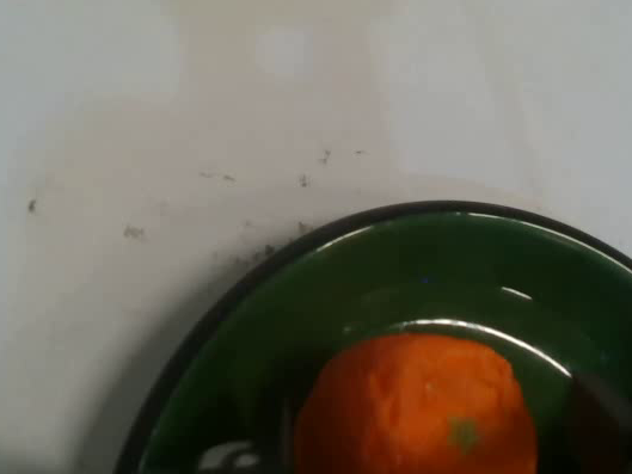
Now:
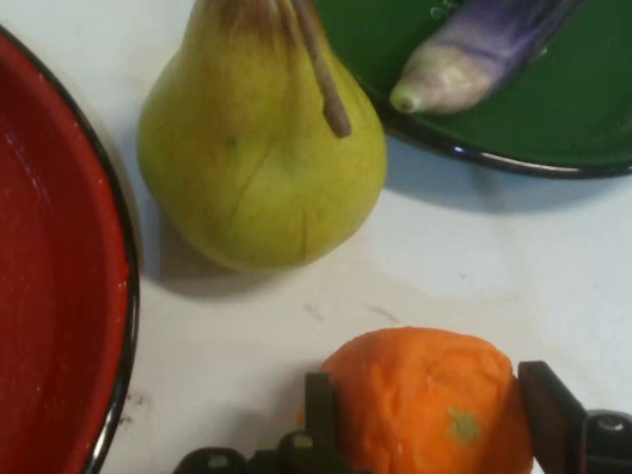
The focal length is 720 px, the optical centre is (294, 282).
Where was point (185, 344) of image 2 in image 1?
out of view
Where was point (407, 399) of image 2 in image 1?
moved
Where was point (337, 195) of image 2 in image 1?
out of view
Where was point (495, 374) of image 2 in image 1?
moved
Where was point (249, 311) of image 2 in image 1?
out of view
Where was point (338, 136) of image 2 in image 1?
out of view
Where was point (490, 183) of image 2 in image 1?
out of view
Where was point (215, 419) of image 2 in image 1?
out of view
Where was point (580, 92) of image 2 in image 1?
out of view
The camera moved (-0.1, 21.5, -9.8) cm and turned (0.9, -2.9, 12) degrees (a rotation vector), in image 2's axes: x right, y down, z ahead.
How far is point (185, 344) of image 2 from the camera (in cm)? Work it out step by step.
Same point in image 1: out of view, so can't triangulate
Depth by eye ≈ 22.9 cm
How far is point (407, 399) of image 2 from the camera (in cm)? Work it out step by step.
Same point in image 1: it moved, so can't triangulate
Depth by eye ≈ 16.2 cm
